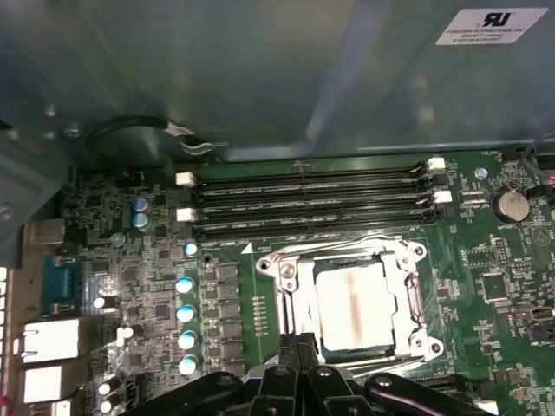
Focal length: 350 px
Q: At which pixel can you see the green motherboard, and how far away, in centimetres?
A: (235, 286), 19.1 cm
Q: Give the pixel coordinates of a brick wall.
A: I don't see any brick wall in this image.
